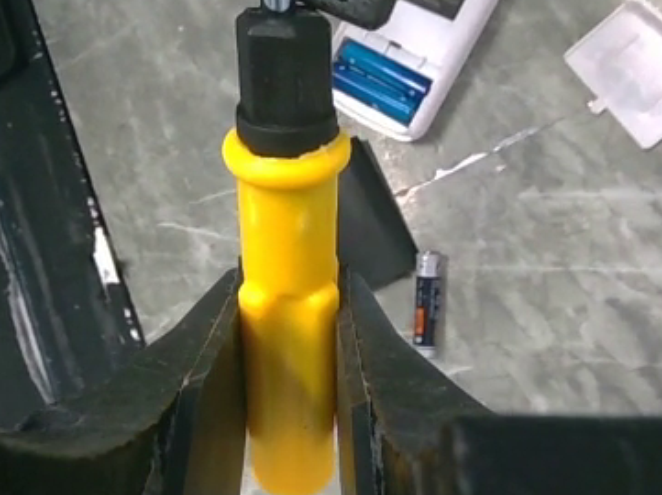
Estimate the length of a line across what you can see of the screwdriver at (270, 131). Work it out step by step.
Actual size ~ 1.6 cm
Edges: (231, 131), (340, 131)
Apparent size = 340 - 231 = 109 px
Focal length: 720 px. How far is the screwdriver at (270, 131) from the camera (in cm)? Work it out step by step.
Distance = focal length * actual size / apparent size = 720 * 1.6 / 109 = 10.6 cm
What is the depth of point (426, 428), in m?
0.07
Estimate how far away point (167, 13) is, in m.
0.36
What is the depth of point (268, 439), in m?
0.13
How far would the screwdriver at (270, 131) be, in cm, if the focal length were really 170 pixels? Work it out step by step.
Distance = focal length * actual size / apparent size = 170 * 1.6 / 109 = 2.5 cm
